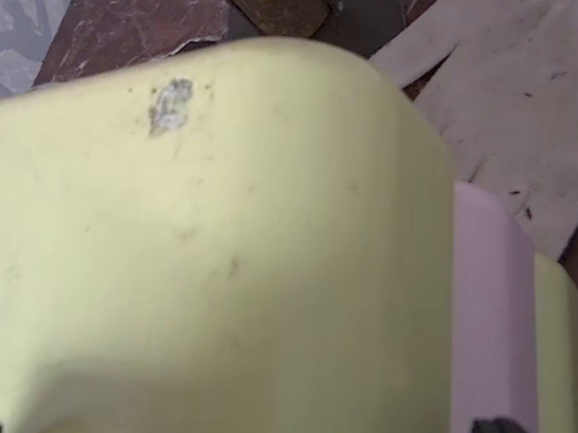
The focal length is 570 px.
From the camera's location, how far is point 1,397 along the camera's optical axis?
10.7 cm

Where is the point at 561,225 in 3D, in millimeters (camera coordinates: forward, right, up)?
(280, 124, -1)

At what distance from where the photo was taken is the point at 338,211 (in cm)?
8.6

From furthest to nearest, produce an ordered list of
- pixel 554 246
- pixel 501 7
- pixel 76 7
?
pixel 76 7, pixel 501 7, pixel 554 246

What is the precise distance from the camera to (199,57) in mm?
104

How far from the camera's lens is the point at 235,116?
0.094 metres

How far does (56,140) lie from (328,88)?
6.5 cm

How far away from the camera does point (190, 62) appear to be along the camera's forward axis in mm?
104

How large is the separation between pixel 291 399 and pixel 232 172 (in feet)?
0.106

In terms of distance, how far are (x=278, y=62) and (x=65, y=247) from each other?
0.053 metres

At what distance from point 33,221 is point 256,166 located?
0.186 ft

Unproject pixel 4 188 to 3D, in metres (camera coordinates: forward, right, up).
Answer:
(0.127, -0.067, 0.006)

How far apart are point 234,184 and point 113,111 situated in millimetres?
38

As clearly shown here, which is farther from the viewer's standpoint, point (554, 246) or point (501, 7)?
point (501, 7)

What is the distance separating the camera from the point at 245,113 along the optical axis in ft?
0.305

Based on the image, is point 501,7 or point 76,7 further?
point 76,7

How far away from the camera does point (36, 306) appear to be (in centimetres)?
10.8

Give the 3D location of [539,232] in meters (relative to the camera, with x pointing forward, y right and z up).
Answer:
(0.285, 0.116, -0.004)

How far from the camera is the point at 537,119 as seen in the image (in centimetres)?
29.8

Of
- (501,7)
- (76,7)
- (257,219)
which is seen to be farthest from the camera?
(76,7)

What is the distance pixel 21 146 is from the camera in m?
0.127

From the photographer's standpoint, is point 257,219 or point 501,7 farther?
point 501,7

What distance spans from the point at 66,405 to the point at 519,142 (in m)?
0.263
